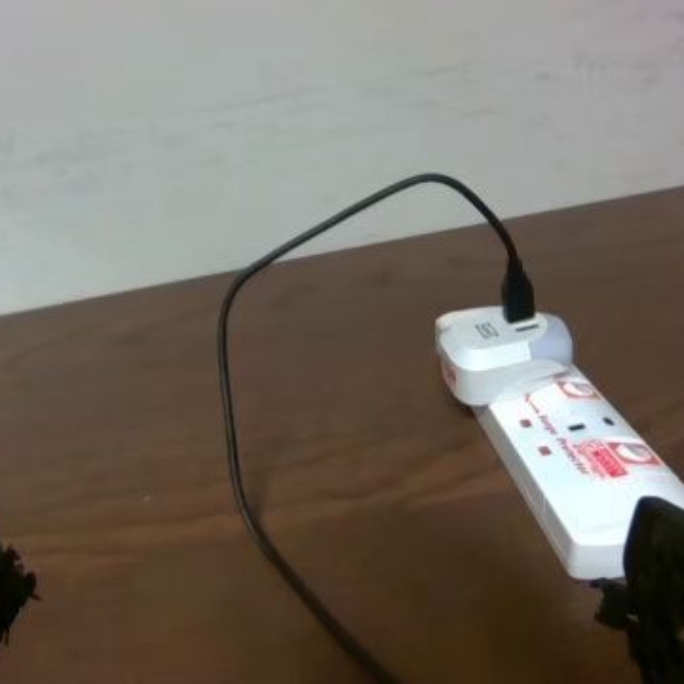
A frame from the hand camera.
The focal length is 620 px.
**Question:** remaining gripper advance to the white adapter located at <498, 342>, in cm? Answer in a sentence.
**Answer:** The white adapter located at <498, 342> lies ahead of the gripper tips, along the gripper axis, by 23.8 centimeters.

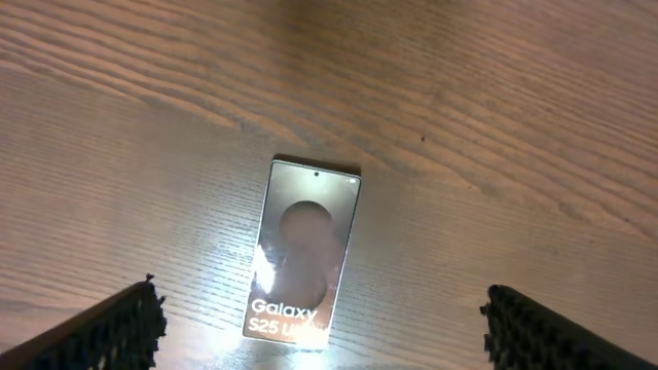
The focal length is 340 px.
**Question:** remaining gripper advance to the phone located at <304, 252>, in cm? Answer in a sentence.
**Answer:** The phone located at <304, 252> lies ahead of the gripper tips, along the gripper axis, by 16.4 centimeters.

